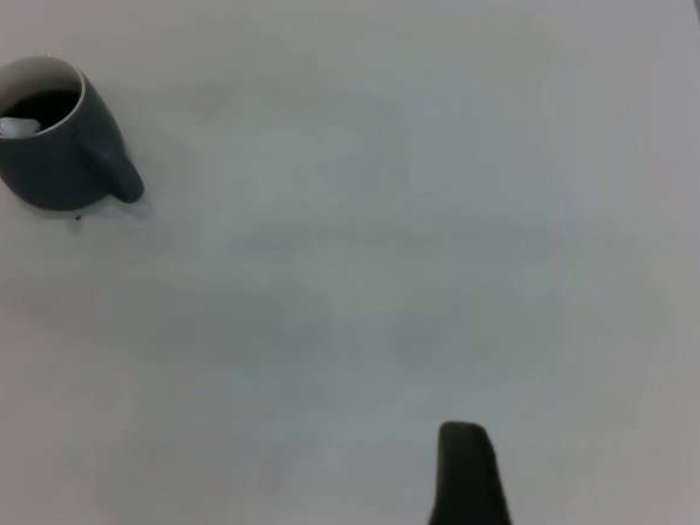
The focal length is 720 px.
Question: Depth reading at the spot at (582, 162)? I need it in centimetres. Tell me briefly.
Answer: Roughly 58.2 centimeters from the viewpoint.

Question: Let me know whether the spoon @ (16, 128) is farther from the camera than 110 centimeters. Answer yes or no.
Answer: no

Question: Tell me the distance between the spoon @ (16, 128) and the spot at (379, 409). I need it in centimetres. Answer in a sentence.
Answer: They're about 32.0 centimeters apart.

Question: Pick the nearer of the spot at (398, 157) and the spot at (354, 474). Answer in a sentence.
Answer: The spot at (354, 474) is nearer the lens.

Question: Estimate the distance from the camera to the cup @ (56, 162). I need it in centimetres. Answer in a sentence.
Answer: It's 51.0 centimeters away.

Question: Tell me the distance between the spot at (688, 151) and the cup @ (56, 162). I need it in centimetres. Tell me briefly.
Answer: 48.3 centimeters

